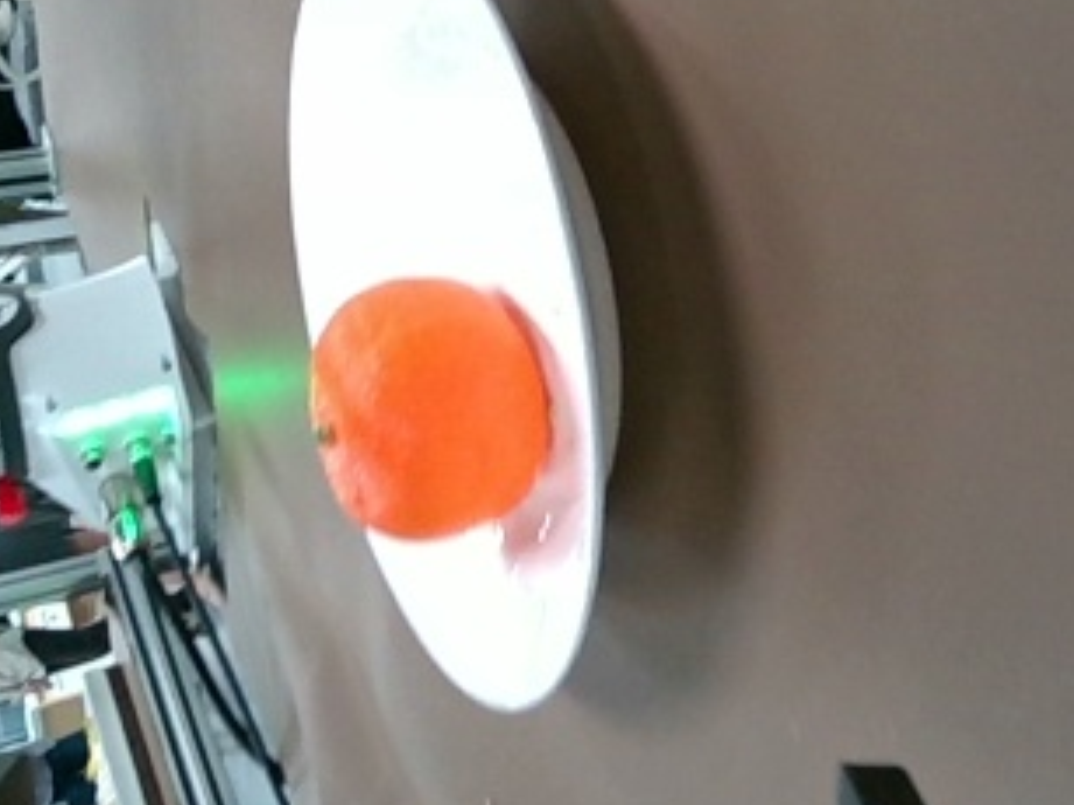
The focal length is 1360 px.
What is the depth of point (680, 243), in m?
0.30
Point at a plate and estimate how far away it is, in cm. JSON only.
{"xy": [432, 162], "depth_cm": 39.8}
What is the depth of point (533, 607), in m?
0.35
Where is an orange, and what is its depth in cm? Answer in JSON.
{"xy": [432, 400], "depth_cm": 35.2}
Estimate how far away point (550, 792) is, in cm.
43.2
